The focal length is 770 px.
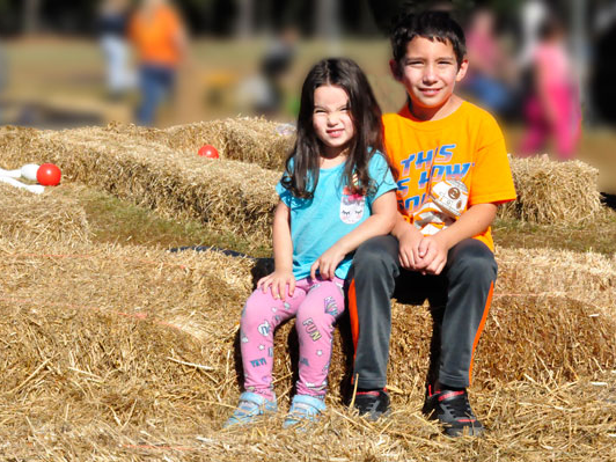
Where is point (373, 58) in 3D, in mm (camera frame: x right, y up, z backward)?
(345, 909, -4078)

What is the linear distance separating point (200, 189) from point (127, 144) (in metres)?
2.09

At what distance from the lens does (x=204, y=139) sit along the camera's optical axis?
9289 millimetres

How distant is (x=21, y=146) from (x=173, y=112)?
3485mm

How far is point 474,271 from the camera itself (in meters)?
3.13

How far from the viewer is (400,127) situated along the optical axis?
11.7ft

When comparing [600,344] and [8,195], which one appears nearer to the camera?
[600,344]

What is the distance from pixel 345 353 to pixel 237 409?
536 mm

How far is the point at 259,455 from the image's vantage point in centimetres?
281

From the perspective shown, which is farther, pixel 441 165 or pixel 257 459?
pixel 441 165

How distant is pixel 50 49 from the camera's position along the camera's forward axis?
3.18 m

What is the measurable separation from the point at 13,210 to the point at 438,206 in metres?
3.81

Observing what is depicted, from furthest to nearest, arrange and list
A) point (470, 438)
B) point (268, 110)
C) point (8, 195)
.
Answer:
point (268, 110) > point (8, 195) > point (470, 438)

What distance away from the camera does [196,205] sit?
21.8 feet

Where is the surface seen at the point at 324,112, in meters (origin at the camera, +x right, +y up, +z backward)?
(0.07, 0.52, -3.42)

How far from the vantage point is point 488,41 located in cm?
311

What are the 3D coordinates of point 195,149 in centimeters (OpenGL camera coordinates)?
(-136, 97, -930)

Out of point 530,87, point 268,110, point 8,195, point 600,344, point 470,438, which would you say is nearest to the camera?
point 530,87

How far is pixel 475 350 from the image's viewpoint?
3.48 m

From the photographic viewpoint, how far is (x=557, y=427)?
125 inches

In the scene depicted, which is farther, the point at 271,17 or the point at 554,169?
the point at 554,169

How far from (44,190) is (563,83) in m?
6.69

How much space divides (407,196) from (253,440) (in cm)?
131
